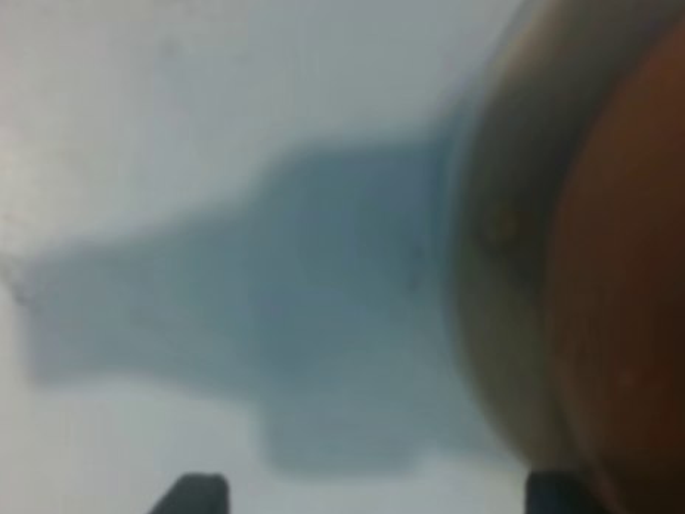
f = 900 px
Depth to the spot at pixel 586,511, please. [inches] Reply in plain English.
The camera is separated from the spot at pixel 586,511 by 4.2 in.
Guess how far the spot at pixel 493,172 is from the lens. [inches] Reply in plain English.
The estimated depth of the spot at pixel 493,172 from the camera is 5.6 in.
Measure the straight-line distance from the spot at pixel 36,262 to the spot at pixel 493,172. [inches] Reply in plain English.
A straight line from the spot at pixel 36,262 to the spot at pixel 493,172 would be 2.9 in long.
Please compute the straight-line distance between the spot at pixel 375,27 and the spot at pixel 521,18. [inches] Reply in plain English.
The distance separating the spot at pixel 375,27 and the spot at pixel 521,18 is roughly 0.9 in.
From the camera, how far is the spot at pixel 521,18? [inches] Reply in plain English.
The estimated depth of the spot at pixel 521,18 from the camera is 5.3 in.
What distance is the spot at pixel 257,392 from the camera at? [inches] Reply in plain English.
The depth at the spot at pixel 257,392 is 6.0 in.
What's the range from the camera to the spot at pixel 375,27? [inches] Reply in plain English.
In this image, the depth of the spot at pixel 375,27 is roughly 5.2 in.
